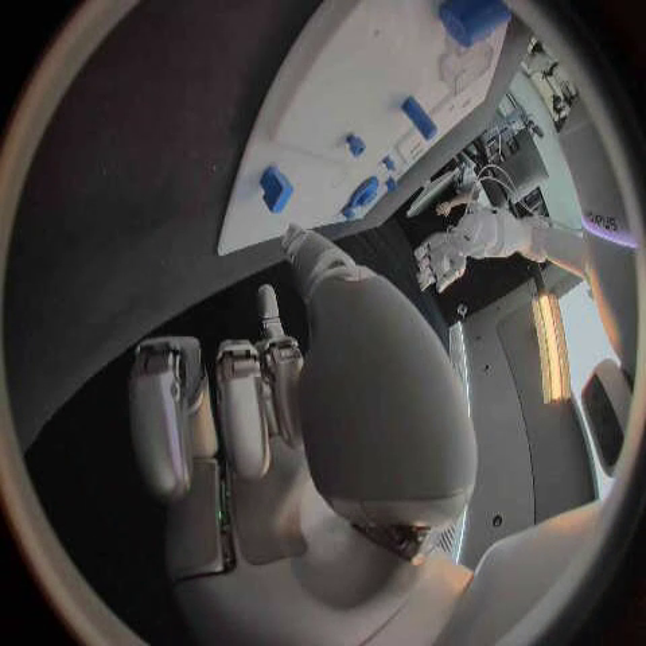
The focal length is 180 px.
The spot at pixel (221, 283) is at a depth of 23.9 centimeters.
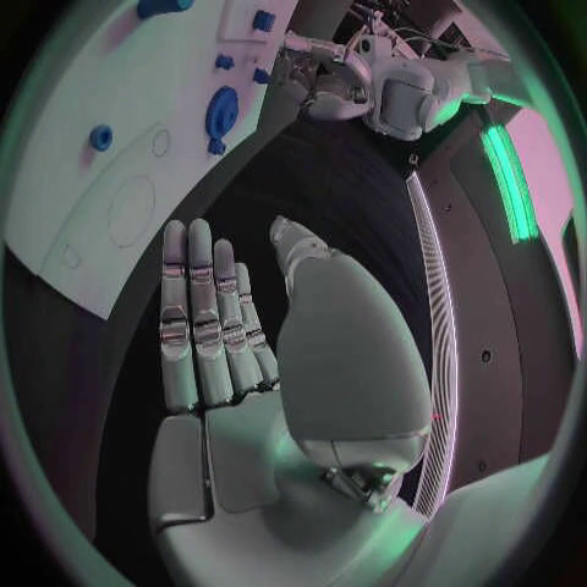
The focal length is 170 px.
The spot at pixel (308, 179) is at a depth of 103.8 centimeters.
